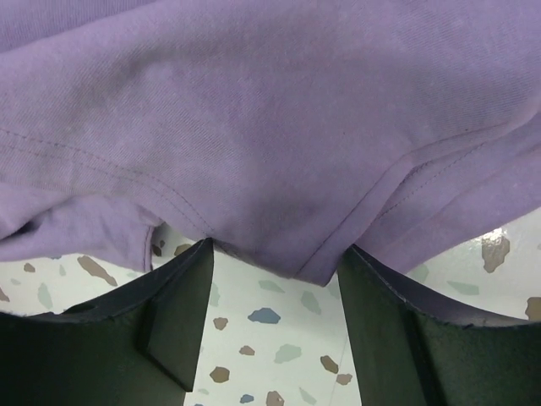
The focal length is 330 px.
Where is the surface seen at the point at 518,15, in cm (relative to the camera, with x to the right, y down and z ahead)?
(7.3, -5.8, 9.9)

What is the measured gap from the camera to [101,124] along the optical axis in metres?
0.113

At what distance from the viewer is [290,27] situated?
98 mm

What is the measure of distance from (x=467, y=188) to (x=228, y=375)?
0.182 meters

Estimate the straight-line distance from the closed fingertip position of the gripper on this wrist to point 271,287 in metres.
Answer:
0.047

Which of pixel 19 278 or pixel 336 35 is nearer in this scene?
pixel 336 35

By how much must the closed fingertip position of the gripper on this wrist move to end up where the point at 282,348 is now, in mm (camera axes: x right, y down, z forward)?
(5, 66, 50)

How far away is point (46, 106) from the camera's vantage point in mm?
106

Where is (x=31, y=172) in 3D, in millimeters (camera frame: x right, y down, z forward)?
(-92, -14, 123)

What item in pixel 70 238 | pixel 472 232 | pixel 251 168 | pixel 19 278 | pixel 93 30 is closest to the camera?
pixel 93 30

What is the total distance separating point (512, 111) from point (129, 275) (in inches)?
8.34

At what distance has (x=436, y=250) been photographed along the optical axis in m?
0.151

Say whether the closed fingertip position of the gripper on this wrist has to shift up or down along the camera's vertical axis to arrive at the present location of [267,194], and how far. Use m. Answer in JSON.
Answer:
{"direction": "up", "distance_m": 0.023}

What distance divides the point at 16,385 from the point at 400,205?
130mm

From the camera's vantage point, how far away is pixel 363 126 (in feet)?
0.376

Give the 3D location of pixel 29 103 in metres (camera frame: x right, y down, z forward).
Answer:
(-0.079, -0.033, 0.105)

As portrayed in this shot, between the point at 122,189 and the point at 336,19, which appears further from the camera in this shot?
the point at 122,189

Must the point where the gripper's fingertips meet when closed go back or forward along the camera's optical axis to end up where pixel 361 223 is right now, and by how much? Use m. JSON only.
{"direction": "back", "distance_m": 0.021}

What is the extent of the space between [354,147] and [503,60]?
1.98 inches

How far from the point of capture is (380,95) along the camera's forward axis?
0.358ft

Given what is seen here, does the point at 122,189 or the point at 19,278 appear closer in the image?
the point at 122,189

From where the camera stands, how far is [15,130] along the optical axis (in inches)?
4.39

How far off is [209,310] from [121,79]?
0.145 meters

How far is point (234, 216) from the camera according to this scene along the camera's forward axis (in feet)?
0.437

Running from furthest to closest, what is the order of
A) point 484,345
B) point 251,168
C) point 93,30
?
point 251,168 > point 93,30 > point 484,345

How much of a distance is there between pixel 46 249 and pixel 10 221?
0.022 m

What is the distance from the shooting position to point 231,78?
0.106 m
